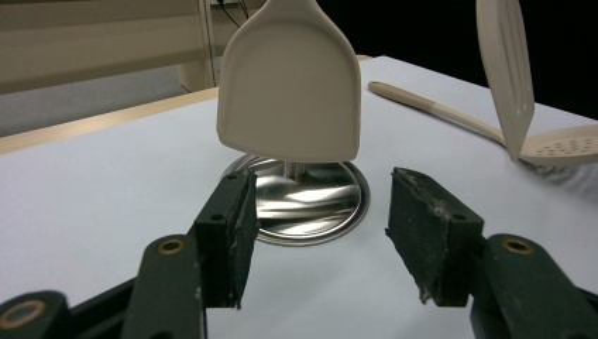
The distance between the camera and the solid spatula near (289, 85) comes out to 187 millimeters.
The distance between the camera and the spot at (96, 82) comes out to 1832 millimeters.
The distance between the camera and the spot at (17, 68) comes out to 1074 millimeters.
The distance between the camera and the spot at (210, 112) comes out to 426 millimeters.
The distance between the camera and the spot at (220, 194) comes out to 88 millimeters.
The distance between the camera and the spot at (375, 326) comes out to 198 millimeters.
